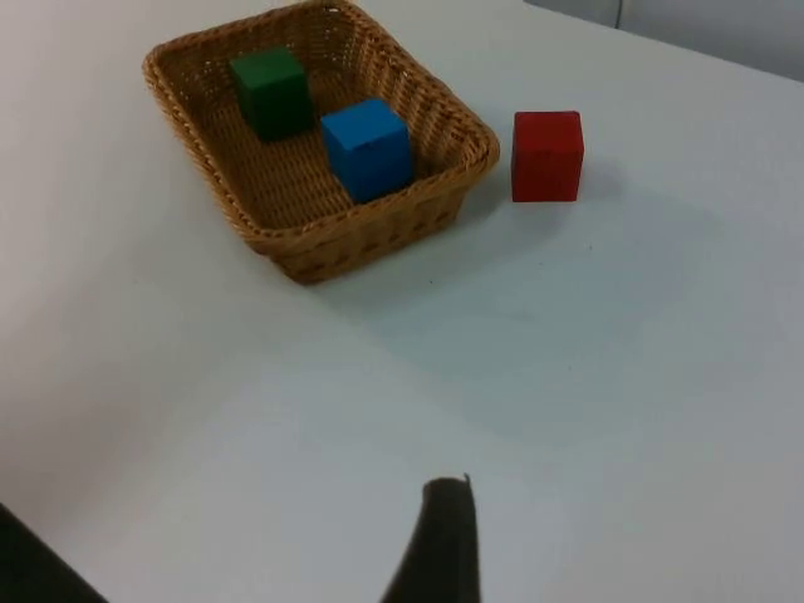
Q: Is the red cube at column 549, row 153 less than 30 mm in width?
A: no
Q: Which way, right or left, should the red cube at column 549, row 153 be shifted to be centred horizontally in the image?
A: left
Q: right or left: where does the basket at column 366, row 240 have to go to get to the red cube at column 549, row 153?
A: right
